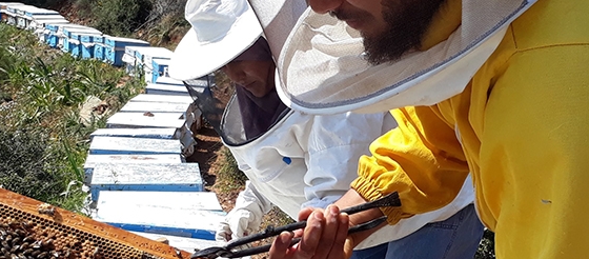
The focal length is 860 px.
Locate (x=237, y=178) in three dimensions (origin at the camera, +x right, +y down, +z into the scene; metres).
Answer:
(-0.49, 0.43, 7.60)

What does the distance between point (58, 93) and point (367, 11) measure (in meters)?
10.2

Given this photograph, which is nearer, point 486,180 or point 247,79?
point 486,180

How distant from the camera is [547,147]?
1.30 meters

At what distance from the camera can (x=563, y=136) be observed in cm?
128

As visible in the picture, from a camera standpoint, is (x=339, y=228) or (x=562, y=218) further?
(x=339, y=228)

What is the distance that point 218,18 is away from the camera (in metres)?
3.69

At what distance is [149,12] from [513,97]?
14806mm

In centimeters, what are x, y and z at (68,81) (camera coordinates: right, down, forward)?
(-289, -62, 1141)

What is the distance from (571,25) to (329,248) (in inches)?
44.3

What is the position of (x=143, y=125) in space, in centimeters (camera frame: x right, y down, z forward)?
(-133, -3, 779)

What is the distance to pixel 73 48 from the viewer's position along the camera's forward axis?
45.5 feet

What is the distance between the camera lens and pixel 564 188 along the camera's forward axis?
129 centimetres

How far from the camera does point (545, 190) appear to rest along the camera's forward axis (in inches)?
52.2

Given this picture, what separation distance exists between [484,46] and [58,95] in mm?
10437

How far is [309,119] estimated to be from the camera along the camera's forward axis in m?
3.29

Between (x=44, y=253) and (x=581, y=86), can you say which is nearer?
(x=581, y=86)

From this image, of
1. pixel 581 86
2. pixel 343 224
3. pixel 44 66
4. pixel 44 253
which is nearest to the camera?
pixel 581 86

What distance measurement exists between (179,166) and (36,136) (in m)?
2.69

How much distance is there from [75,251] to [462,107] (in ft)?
5.14

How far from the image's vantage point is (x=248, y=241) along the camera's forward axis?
243 cm

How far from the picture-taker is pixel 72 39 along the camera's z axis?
13.9 meters

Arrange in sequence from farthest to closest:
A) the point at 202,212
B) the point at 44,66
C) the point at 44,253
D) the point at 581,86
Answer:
the point at 44,66
the point at 202,212
the point at 44,253
the point at 581,86
